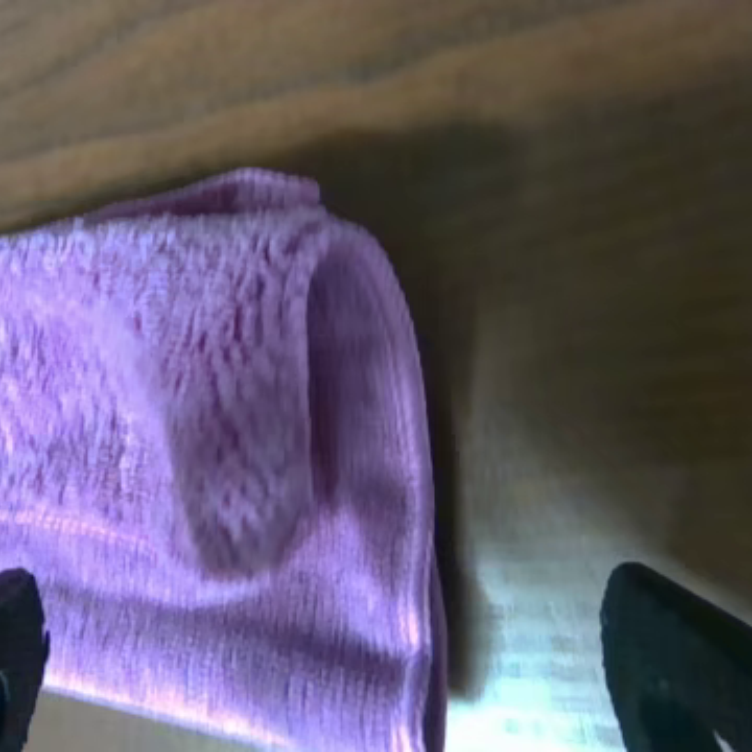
(1) If the gripper were to line up with the cloth @ 97,400, would it shift left or right?
Solution: left
(2) How far forward must the end effector still travel before its fingertips draw level with the cloth @ 97,400? No need to be exact.
Solution: 6 cm
